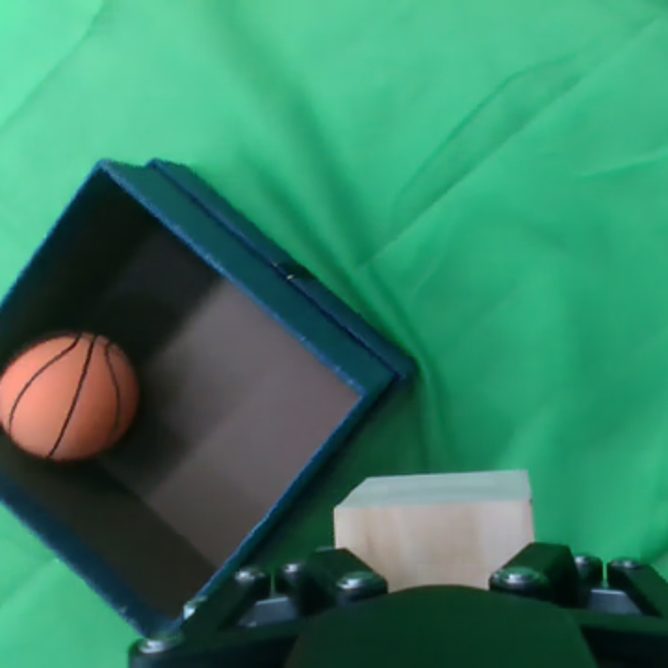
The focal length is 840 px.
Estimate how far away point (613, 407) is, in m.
0.394
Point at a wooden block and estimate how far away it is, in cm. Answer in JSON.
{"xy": [436, 527], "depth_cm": 16.9}
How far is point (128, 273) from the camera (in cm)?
42.1
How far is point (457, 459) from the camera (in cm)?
40.7
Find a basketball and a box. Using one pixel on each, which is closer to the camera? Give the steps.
Basketball: pixel (65, 399), depth ≈ 37.1 cm
Box: pixel (156, 271), depth ≈ 41.9 cm
Depths: 37.1 < 41.9
Closer: basketball
